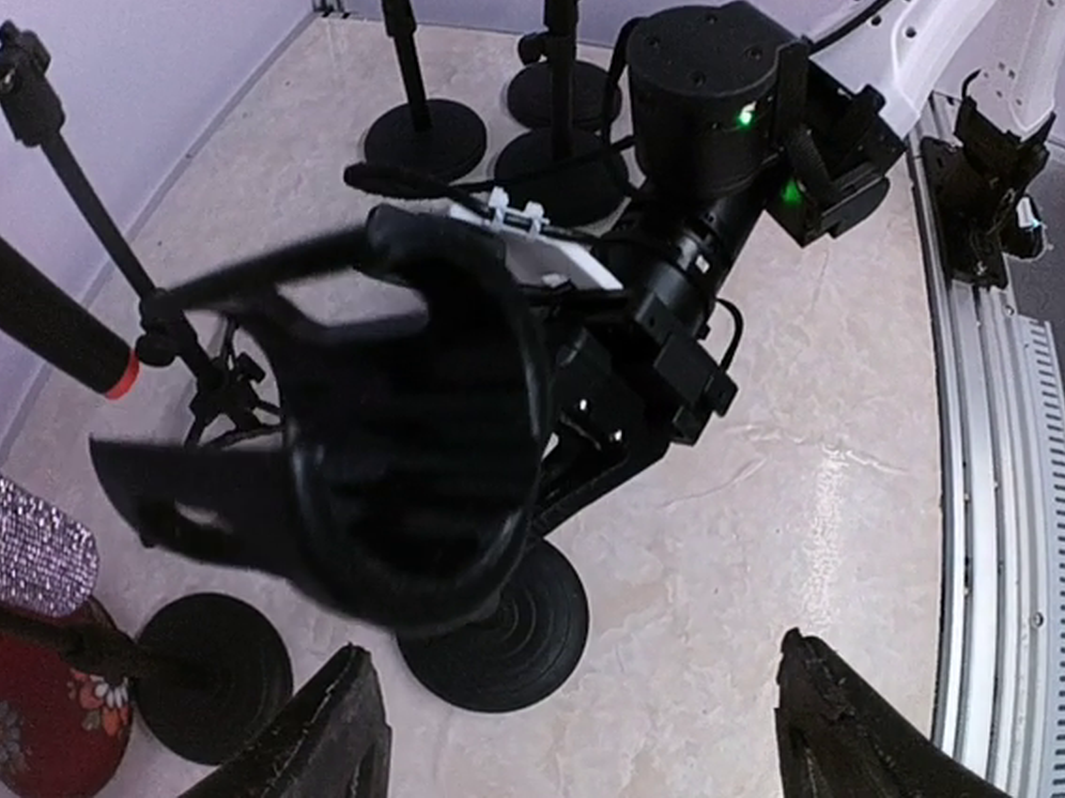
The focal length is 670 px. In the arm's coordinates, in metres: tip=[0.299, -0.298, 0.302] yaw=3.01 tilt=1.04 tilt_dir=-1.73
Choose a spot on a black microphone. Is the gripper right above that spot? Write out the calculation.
Black microphone: at (14, 295)
Spot straight below the gripper: (559, 721)
Gap right in the picture ≈ -0.247 m
Gap up in the picture ≈ 0.137 m
Picture right, in the arm's axes = (cos(yaw), sin(yaw)) = (cos(3.01), sin(3.01)) = (-0.991, 0.131)
Picture up, in the arm's axes = (-sin(yaw), cos(yaw)) = (-0.131, -0.991)
Move = gap right × picture right + gap up × picture up = -0.247 × (-0.991, 0.131) + 0.137 × (-0.131, -0.991) = (0.227, -0.168) m
New position = tip + move = (0.299, -0.298) + (0.227, -0.168) = (0.526, -0.466) m
Length of the move = √(0.227² + (-0.168)²) = 0.282 m
Lined up (within 0.02 m)? 0.282 ≥ 0.02, so no
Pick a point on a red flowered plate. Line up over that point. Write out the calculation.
Red flowered plate: at (51, 723)
Spot straight below the gripper: (559, 721)
Gap right in the picture ≈ -0.334 m
Gap up in the picture ≈ -0.049 m
Picture right, in the arm's axes = (cos(yaw), sin(yaw)) = (cos(3.01), sin(3.01)) = (-0.991, 0.131)
Picture up, in the arm's axes = (-sin(yaw), cos(yaw)) = (-0.131, -0.991)
Move = gap right × picture right + gap up × picture up = -0.334 × (-0.991, 0.131) + (-0.049) × (-0.131, -0.991) = (0.337, 0.005) m
New position = tip + move = (0.299, -0.298) + (0.337, 0.005) = (0.636, -0.293) m
Length of the move = √(0.337² + 0.005²) = 0.337 m
Lined up already (within 0.02 m)? 0.337 ≥ 0.02, so no
